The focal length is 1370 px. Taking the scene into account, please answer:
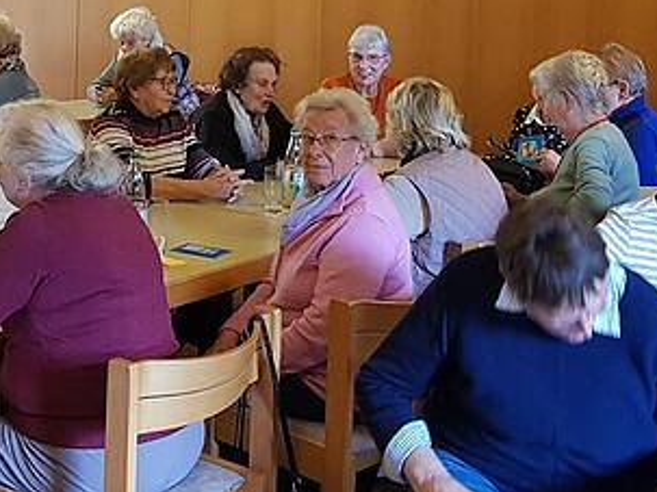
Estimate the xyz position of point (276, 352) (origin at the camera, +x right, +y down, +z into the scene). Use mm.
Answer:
(-100, 202, 2631)

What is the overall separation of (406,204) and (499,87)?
3.05m

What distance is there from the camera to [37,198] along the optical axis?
2607 mm

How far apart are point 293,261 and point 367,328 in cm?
51

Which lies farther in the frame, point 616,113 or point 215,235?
point 616,113

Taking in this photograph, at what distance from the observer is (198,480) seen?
2.67 metres

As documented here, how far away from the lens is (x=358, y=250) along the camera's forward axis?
307 centimetres

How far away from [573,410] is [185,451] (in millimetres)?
734

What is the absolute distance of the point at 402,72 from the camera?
6.74 meters

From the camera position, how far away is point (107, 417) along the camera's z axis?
231cm

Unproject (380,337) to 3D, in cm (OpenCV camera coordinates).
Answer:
(10, 18, 272)

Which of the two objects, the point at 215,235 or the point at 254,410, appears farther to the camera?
the point at 215,235

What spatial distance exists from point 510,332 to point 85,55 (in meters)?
6.01

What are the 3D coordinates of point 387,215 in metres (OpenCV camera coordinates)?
(0.13, -0.07, 3.16)

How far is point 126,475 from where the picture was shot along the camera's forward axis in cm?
233

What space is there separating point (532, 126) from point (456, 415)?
138 inches

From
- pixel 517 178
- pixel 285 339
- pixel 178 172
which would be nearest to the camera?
pixel 285 339

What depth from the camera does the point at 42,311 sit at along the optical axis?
98.6 inches

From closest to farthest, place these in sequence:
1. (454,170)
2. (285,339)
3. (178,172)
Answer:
(285,339) → (454,170) → (178,172)

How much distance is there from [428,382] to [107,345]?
23.4 inches

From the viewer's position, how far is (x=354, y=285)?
306 centimetres

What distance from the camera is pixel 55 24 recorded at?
8.08 meters

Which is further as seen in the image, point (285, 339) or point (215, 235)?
point (215, 235)
